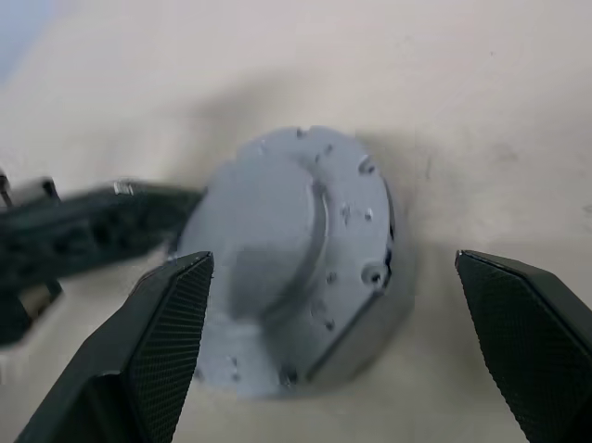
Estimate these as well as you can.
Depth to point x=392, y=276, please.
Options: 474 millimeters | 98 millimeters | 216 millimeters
98 millimeters
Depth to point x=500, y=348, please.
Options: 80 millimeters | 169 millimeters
80 millimeters
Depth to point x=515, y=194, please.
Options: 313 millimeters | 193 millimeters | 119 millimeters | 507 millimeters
119 millimeters
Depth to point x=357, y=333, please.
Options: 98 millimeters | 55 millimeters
98 millimeters
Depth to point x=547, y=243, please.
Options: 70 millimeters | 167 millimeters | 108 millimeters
108 millimeters
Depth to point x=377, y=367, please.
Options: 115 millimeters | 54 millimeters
115 millimeters
